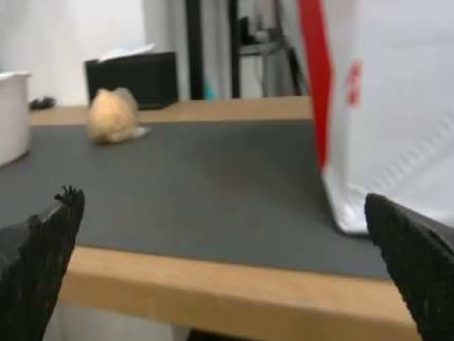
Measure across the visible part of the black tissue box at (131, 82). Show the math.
Physical span ≈ 21.5 cm
Edges: (88, 85), (176, 79)
Span in the image = √((176 − 88)² + (85 − 79)²) = 88 px
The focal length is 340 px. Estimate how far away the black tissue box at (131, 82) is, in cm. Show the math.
Depth = focal length × physical span / span in the image = 340 × 21.5 / 88 = 83.1 cm
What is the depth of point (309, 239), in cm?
22.8
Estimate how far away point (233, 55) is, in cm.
143.7
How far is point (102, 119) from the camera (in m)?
0.510
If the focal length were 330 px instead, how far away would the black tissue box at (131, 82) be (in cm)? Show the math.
Depth = focal length × physical span / span in the image = 330 × 21.5 / 88 = 80.6 cm
